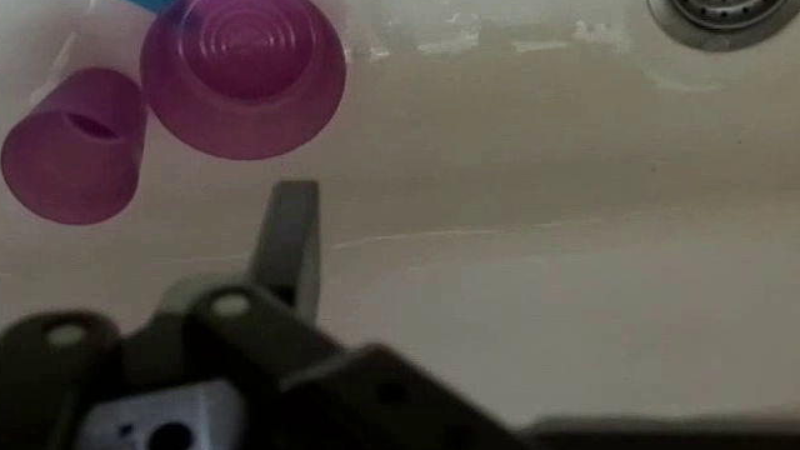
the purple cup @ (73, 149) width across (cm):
7.7
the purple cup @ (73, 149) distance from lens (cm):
56.3
